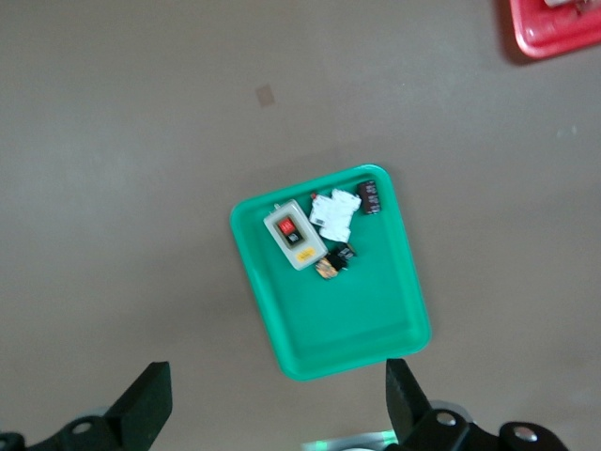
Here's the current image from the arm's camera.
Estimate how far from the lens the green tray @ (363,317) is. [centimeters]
63.6cm.
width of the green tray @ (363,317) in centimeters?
26.3cm.
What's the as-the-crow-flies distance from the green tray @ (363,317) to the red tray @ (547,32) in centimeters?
52.1cm.
